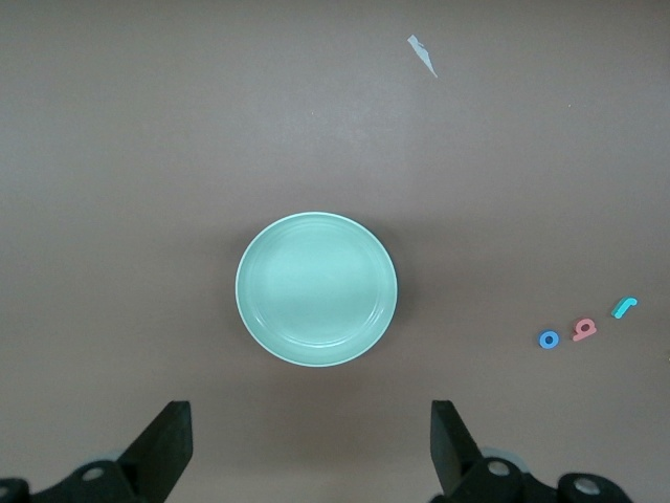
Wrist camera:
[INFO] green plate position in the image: x=317, y=288
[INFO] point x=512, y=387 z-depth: 55.0 cm
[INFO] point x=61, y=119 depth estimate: 47.7 cm
